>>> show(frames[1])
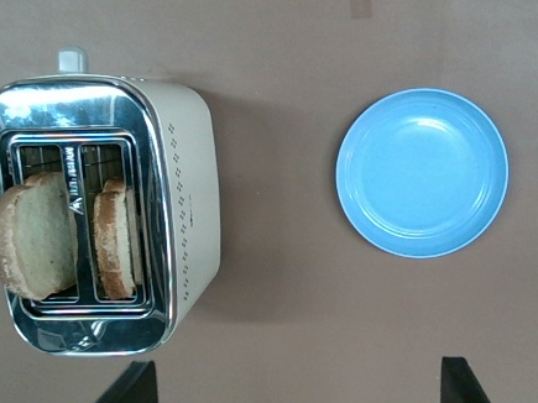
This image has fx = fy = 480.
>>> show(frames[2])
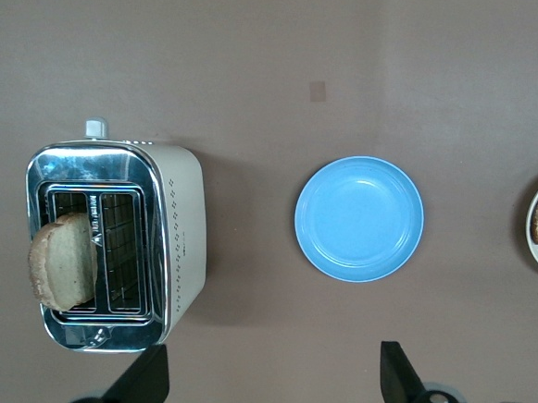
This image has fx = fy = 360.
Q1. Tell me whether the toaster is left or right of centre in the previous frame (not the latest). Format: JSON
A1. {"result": "left"}

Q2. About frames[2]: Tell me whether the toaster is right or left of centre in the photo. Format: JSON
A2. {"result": "left"}

